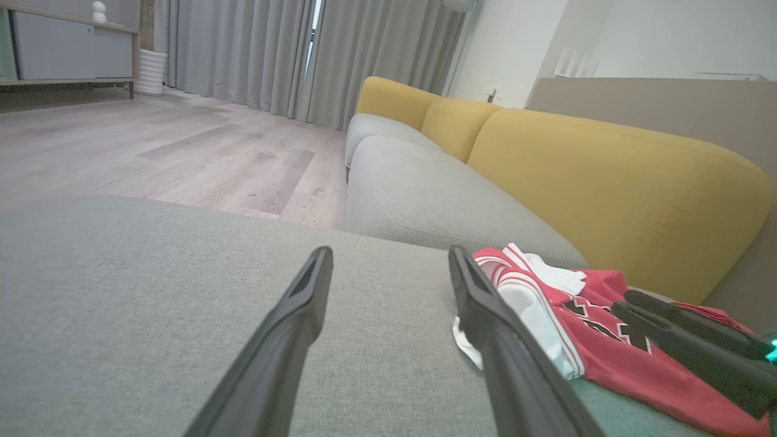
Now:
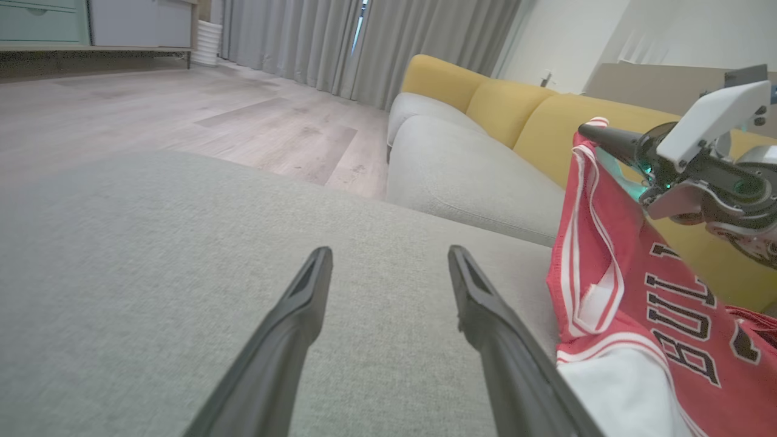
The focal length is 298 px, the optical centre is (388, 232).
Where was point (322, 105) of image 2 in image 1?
[277, 130]
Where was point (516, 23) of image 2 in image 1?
[460, 44]
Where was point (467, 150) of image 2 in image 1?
[422, 168]
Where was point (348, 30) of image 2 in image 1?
[299, 54]
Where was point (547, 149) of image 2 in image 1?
[499, 161]
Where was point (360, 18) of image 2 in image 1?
[311, 43]
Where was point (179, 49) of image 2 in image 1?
[120, 79]
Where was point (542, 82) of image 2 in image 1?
[489, 98]
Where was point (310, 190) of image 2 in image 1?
[251, 228]
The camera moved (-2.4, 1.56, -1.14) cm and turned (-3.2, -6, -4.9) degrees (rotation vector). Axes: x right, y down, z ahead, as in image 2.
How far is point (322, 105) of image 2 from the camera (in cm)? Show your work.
Same point in image 1: (277, 130)
Lens distortion: small
Without the rotation = (277, 130) rotated by (3.2, 6, 4.9) degrees = (319, 107)
Disparity in x = 319 - 322 = -3 px, too small to triangulate
Estimated depth ≈ 258.7 cm
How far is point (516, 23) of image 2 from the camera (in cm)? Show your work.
Same point in image 1: (460, 44)
Lens distortion: small
Without the rotation = (460, 44) rotated by (3.2, 6, 4.9) degrees = (515, 21)
Disparity in y = 21 - 23 = -2 px, too small to triangulate
Estimated depth ≈ 285.7 cm
